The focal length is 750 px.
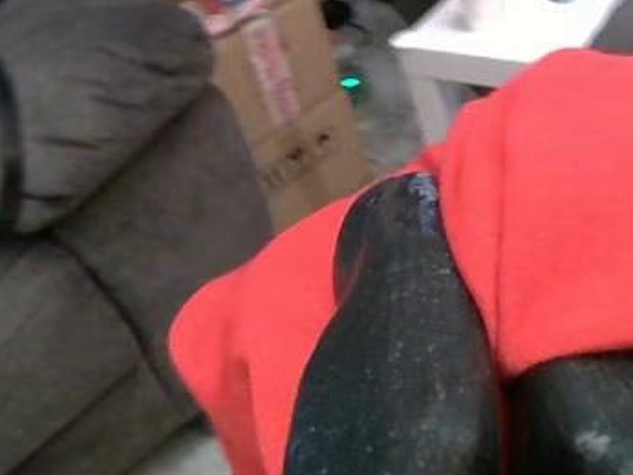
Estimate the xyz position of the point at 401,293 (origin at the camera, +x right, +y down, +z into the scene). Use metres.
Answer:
(0.007, 0.005, 0.064)

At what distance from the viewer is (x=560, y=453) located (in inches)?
2.23

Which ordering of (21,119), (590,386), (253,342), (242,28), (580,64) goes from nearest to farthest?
1. (590,386)
2. (580,64)
3. (253,342)
4. (21,119)
5. (242,28)

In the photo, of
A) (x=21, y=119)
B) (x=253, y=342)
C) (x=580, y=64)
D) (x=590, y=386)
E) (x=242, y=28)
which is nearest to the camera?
(x=590, y=386)

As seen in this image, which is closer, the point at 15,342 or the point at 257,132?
the point at 15,342

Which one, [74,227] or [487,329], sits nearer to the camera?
[487,329]

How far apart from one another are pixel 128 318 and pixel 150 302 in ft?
0.091

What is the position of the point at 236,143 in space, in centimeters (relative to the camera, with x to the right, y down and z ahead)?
(-8.8, -10.7, 85.3)

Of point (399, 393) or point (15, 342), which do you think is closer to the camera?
point (399, 393)

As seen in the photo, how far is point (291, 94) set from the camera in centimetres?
107.8

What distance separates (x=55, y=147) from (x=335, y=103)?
1.688 feet

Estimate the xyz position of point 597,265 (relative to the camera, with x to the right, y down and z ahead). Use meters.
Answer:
(0.024, 0.003, 0.061)

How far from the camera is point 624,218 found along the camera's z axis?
6.1cm

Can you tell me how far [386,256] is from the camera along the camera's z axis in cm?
6.9

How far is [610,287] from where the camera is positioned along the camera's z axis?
2.34 inches

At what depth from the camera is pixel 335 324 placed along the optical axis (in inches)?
2.61

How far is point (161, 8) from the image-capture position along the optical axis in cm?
76.5

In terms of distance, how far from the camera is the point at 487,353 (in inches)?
2.39

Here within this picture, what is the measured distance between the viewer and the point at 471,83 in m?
0.938

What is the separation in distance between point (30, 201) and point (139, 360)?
0.250 meters

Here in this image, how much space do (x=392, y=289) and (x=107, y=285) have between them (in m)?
0.786

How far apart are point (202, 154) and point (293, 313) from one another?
72.9 cm

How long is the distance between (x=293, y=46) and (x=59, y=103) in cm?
42.9
